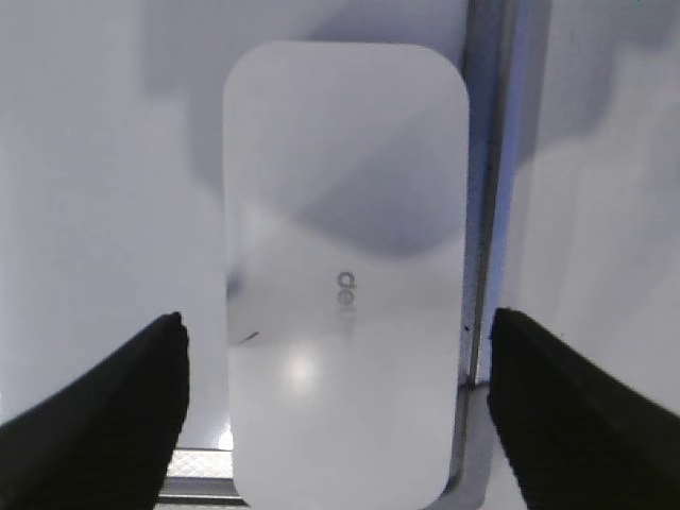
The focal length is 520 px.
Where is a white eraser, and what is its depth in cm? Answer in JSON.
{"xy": [346, 213], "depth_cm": 13.5}
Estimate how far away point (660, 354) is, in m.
0.192
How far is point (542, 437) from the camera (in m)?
0.095
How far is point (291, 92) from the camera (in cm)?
13.3
